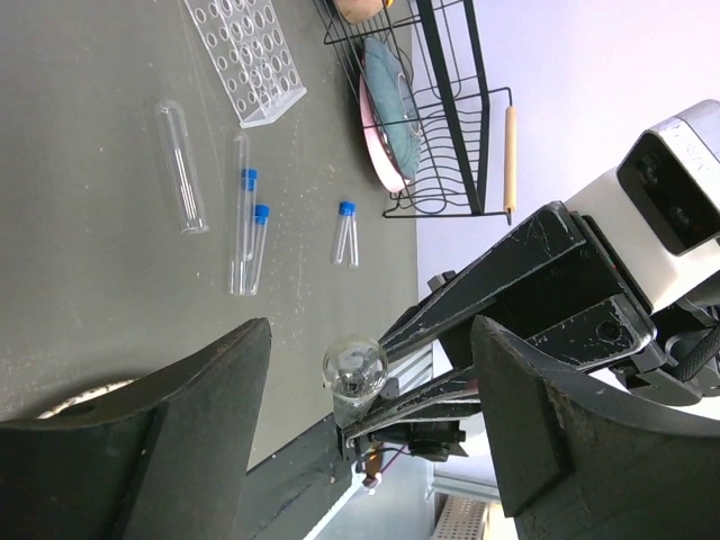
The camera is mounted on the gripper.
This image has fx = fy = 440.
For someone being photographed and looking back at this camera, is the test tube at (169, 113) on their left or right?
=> Right
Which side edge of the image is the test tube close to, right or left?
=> Left
